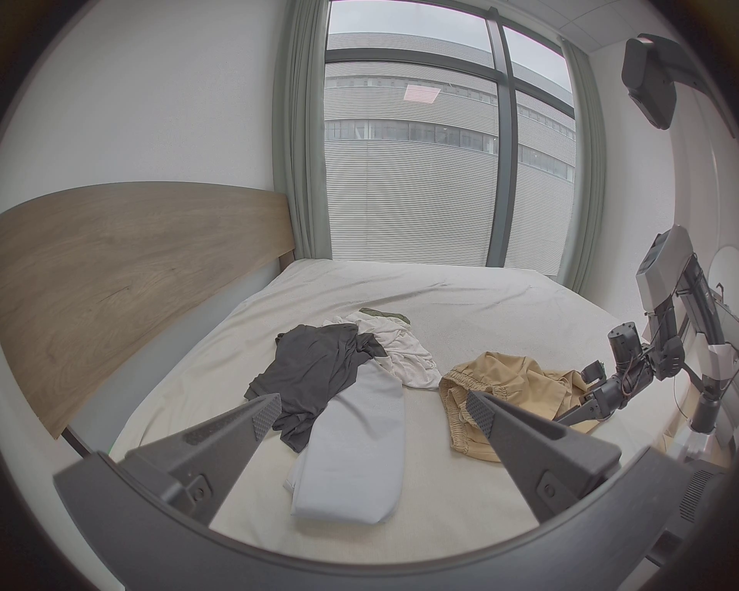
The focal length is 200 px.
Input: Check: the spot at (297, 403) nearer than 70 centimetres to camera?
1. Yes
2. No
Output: 1
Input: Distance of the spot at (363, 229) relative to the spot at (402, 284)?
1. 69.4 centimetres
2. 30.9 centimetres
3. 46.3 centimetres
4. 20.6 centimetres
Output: 1
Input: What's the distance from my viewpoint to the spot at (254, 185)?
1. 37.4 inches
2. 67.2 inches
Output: 1
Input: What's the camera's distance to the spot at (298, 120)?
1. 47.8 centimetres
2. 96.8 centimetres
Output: 2
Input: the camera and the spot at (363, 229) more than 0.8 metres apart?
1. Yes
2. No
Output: 1
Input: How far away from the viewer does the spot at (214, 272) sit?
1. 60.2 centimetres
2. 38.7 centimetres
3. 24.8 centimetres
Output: 1
